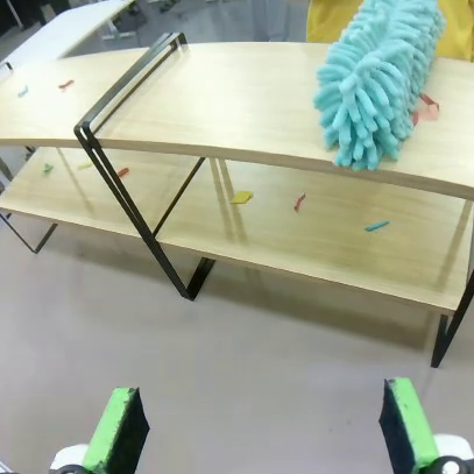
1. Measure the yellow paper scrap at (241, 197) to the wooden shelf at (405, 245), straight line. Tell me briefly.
Somewhere around 22.9 centimetres.
